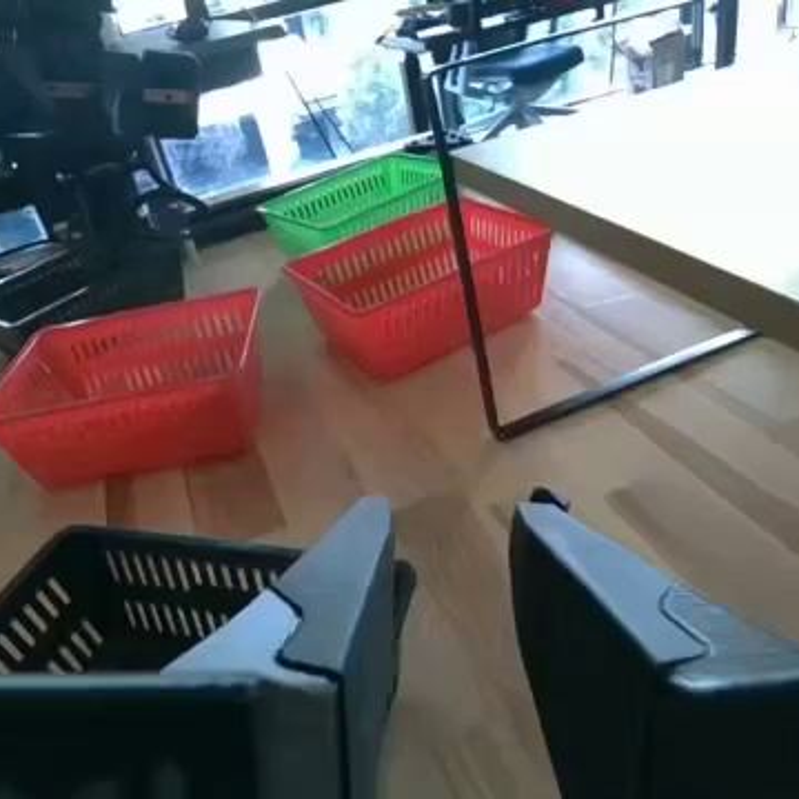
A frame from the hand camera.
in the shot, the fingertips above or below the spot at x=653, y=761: Above.
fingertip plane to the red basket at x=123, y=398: 267 millimetres.
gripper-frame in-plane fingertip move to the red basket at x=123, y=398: Left 152 millimetres, down 78 millimetres.
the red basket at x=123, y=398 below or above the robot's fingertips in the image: Above.
